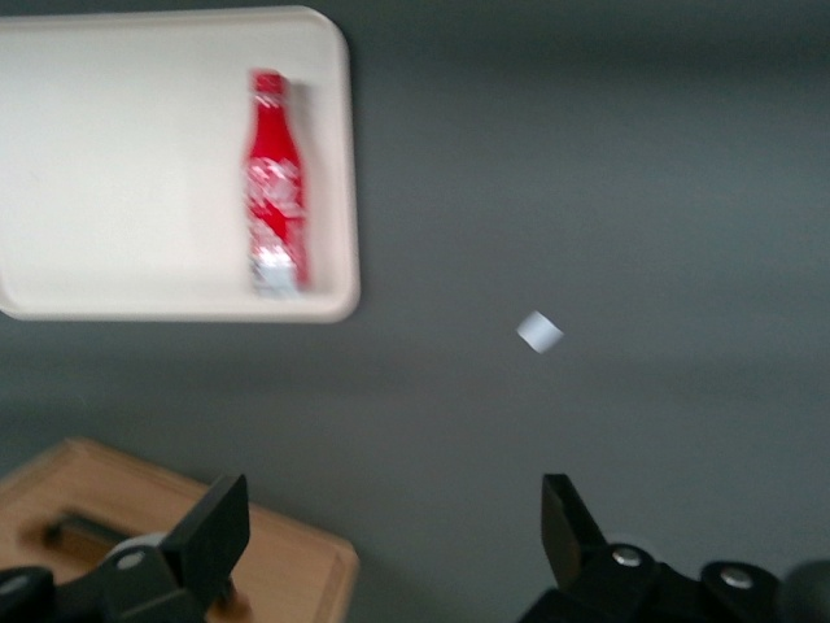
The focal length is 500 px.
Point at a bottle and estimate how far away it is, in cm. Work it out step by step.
Location: (275, 197)
Opposite edges: (264, 71), (283, 296)
Size in the image = sqrt((283 - 264)**2 + (296 - 71)**2) = 226 px
Actual size ~ 19.2 cm
Depth = focal length * actual size / size in the image = 500 * 19.2 / 226 = 42.5 cm
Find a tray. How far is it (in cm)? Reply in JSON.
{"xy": [125, 109], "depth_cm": 44.4}
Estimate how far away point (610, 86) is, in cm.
41.9
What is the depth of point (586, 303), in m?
0.468
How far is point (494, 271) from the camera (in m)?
0.465
